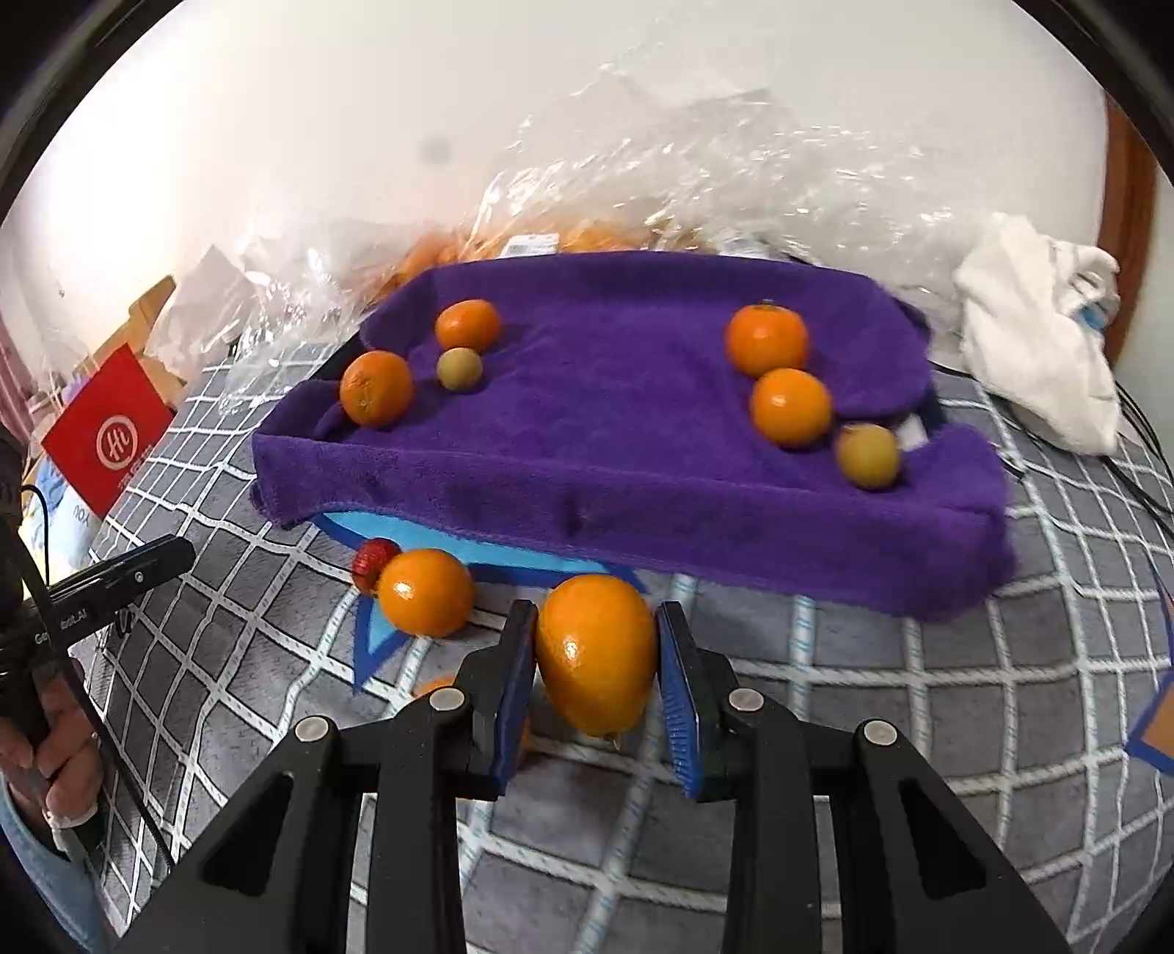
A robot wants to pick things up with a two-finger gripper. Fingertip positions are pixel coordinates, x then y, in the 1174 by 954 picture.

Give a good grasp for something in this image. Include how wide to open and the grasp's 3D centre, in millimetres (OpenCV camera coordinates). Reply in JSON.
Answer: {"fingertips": [[353, 636], [521, 573]], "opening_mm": 68, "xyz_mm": [-57, 37, 147]}

